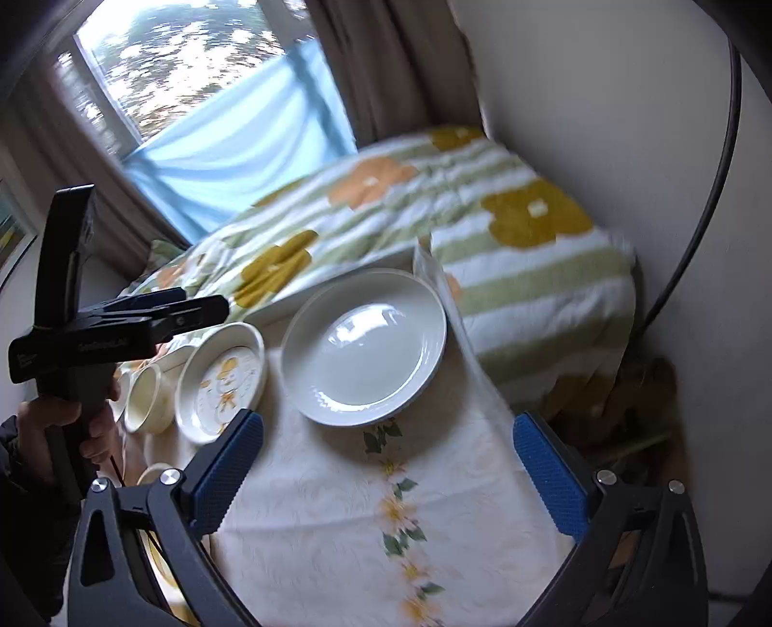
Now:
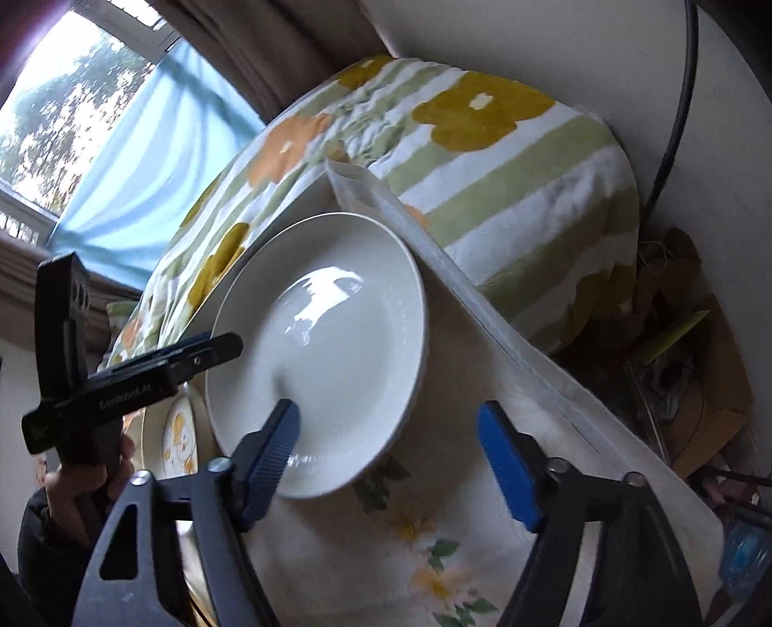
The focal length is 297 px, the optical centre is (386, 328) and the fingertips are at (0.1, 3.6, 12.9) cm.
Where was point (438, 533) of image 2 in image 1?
[406, 475]
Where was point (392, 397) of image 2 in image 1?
[404, 389]
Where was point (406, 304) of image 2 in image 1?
[433, 342]
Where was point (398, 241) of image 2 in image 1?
[441, 307]
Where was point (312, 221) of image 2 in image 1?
[389, 274]
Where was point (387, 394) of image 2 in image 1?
[402, 386]
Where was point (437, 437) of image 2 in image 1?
[424, 418]
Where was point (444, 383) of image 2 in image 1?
[437, 391]
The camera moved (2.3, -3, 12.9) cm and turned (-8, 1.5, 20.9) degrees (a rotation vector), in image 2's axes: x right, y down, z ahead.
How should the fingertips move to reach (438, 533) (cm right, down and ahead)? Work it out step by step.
In image 1: (406, 475)
Lens distortion: too large to triangulate
Estimated depth ≈ 13.6 cm
Right of the camera ≈ 2.9 cm
Down from the camera ≈ 11.6 cm
Offset = (right, down, depth) - fingertips = (2.9, 11.6, 13.6) - (0.1, 3.6, 12.9) = (2.8, 8.0, 0.7) cm
Between the fingers? no
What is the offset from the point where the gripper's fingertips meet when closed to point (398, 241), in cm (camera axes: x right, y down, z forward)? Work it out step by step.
In image 1: (441, 307)
Lens distortion: too large to triangulate
Estimated depth ≈ 16.1 cm
Right of the camera ≈ 0.6 cm
Down from the camera ≈ -4.9 cm
Offset = (right, down, depth) - fingertips = (0.6, -4.9, 16.1) - (0.1, 3.6, 12.9) = (0.5, -8.5, 3.2) cm
Between the fingers? no
